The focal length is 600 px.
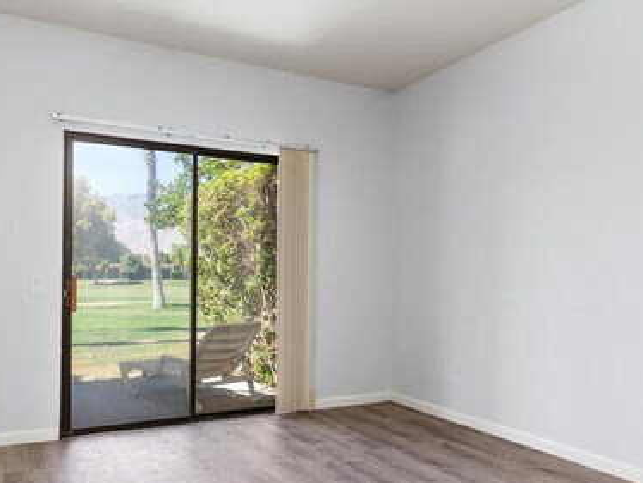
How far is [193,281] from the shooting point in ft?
15.0

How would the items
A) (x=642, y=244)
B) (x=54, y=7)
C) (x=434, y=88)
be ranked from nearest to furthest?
(x=642, y=244) → (x=54, y=7) → (x=434, y=88)

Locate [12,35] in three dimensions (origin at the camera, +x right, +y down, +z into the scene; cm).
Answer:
(-201, -133, 410)

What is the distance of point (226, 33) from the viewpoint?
169 inches

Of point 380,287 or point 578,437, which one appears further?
point 380,287

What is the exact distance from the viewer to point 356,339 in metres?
5.21

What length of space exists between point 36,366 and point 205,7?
2575 mm

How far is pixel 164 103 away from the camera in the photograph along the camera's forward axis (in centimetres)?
454

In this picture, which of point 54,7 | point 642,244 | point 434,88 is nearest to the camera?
point 642,244

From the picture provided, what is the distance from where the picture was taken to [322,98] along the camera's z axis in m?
5.21

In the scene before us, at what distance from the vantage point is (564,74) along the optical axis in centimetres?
380

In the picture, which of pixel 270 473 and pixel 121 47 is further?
pixel 121 47

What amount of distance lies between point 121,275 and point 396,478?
7.87ft

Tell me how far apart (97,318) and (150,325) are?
0.38m

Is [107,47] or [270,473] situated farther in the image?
[107,47]

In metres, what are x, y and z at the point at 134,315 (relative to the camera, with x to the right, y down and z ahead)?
(-1.35, 0.54, 4.37)

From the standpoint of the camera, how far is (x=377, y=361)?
5.28 m

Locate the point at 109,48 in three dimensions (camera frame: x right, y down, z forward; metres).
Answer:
(-1.49, -1.34, 4.39)

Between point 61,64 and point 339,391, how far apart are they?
128 inches

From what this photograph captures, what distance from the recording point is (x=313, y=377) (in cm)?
498

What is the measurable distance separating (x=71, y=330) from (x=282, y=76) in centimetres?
257

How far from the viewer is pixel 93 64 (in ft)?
14.2

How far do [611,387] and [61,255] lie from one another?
11.8 ft
